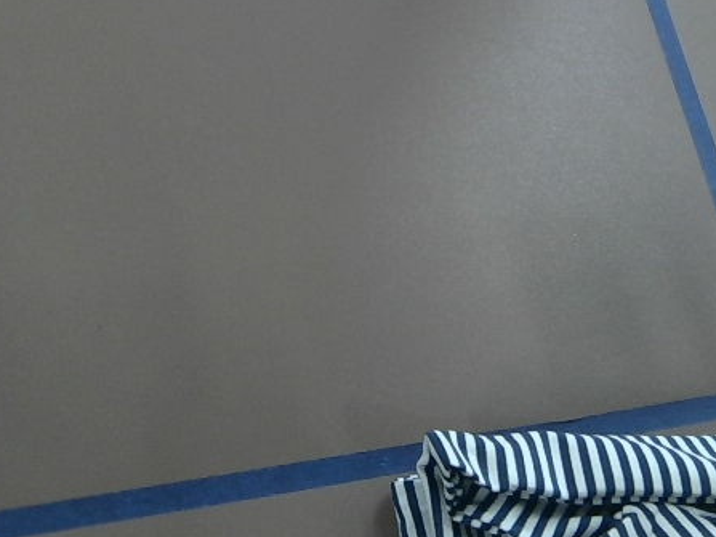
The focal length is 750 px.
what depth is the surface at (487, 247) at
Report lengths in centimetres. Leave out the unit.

30.8

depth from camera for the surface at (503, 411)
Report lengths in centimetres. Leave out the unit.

28.6

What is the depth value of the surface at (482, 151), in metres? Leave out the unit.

0.323

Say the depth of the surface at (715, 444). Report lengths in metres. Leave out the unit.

0.282

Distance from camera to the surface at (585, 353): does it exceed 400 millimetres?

Nope

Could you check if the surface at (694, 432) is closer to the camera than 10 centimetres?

Nope

